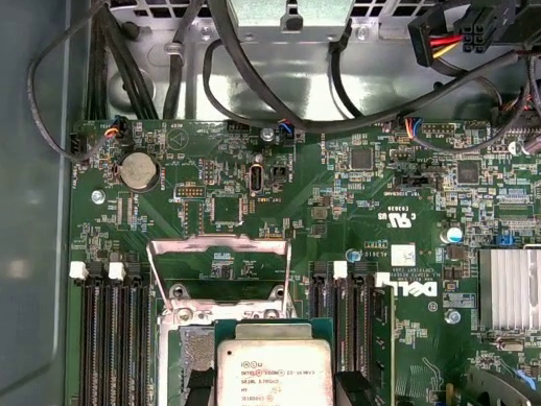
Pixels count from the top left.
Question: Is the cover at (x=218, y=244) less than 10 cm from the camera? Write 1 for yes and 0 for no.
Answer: 0

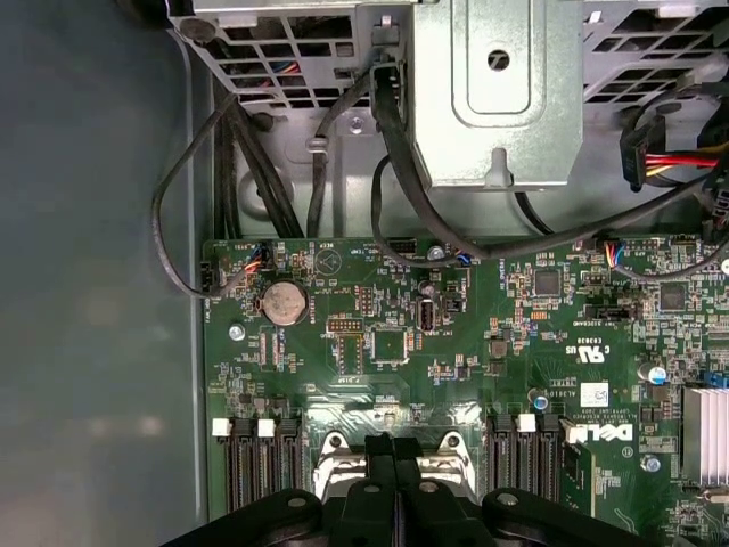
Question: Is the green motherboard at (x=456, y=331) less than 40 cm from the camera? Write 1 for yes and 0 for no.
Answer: 1

